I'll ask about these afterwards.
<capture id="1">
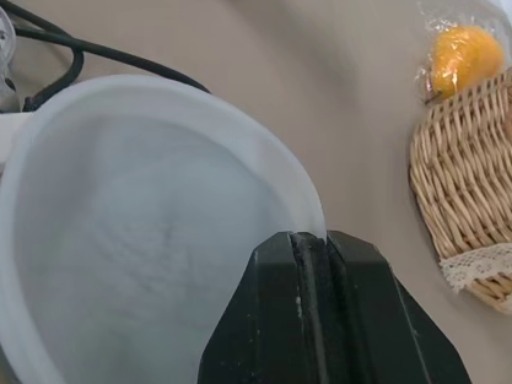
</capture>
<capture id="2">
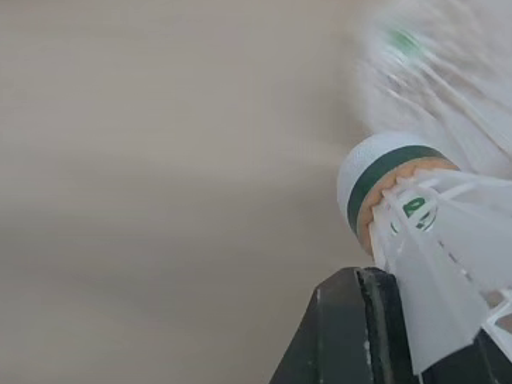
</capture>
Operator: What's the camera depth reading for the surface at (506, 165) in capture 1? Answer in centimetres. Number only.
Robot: 34.4
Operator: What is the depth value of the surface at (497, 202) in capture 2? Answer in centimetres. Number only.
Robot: 9.8
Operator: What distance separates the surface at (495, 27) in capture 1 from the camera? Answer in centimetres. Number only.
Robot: 70.0
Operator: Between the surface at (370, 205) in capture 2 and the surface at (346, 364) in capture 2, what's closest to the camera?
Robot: surface at (346, 364) in capture 2
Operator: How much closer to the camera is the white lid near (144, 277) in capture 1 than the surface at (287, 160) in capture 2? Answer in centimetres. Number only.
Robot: 7.2
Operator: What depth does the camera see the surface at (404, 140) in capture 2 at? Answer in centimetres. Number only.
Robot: 12.9
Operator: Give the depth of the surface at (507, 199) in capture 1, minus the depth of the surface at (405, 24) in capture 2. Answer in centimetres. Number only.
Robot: 17.6
